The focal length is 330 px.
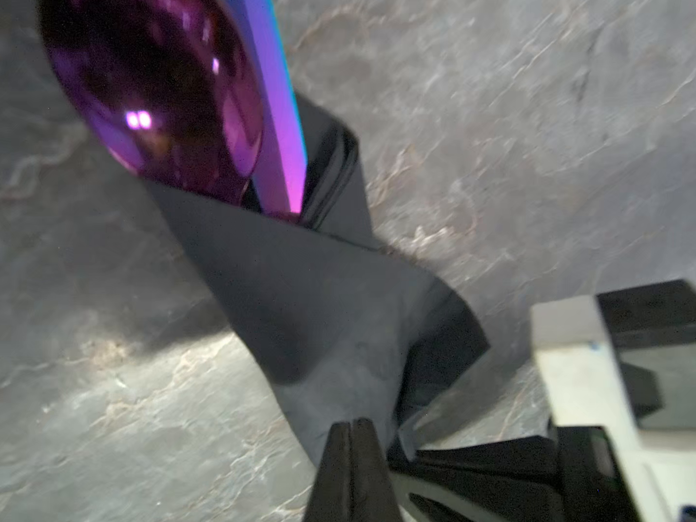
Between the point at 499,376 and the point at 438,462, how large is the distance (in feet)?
0.249

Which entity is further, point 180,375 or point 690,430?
point 180,375

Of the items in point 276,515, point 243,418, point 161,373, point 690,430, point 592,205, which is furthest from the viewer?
point 592,205

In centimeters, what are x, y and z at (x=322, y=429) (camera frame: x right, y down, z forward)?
(-1.1, 6.7, 14.1)

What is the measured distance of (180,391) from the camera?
0.117 meters

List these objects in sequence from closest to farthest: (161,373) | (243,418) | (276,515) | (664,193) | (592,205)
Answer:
(161,373), (243,418), (276,515), (592,205), (664,193)

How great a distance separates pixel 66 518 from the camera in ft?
0.372

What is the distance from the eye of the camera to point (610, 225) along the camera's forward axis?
0.213 metres

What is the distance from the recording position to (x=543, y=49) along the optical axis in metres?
0.141

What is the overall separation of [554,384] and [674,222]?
24.9cm

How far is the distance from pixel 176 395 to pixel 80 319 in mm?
39

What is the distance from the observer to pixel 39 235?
8.5 centimetres

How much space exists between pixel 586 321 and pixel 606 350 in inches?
0.43

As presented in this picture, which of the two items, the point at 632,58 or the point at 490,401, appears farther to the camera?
the point at 490,401

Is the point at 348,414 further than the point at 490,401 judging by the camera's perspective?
No

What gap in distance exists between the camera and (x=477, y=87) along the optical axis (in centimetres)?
13.2

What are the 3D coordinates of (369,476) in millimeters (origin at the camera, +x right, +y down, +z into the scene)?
(5, 44, 72)

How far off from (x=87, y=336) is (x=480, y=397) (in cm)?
20.2

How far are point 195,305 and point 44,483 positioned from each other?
7.1 cm

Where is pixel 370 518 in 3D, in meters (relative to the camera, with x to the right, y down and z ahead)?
(0.004, 0.045, 0.063)

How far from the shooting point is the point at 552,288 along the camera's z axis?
20.5 centimetres

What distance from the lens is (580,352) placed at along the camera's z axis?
9.3 centimetres

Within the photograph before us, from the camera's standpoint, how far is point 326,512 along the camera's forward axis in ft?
0.211
